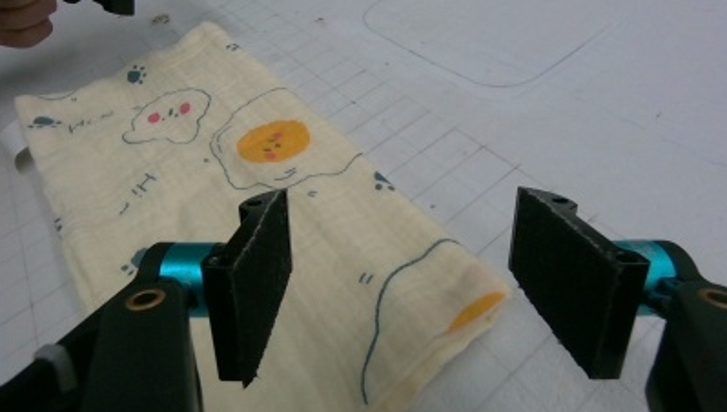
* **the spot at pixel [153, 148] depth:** 23.4 centimeters
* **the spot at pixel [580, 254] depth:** 7.3 centimeters
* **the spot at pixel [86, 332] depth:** 6.6 centimeters
